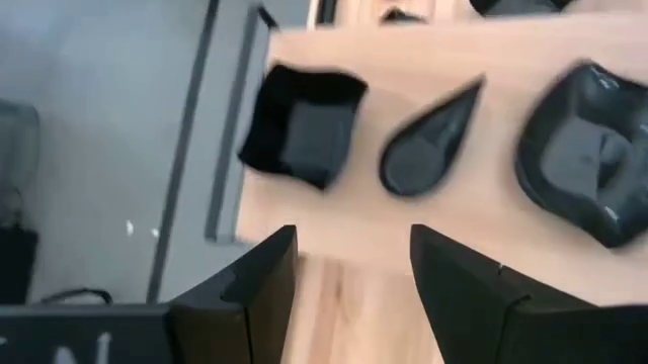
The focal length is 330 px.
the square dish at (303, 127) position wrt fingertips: Left 1.2 in / up 0.4 in / forward 6.5 in
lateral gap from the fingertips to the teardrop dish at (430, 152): Right 2.5 in
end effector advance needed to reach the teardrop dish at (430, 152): 5.1 in
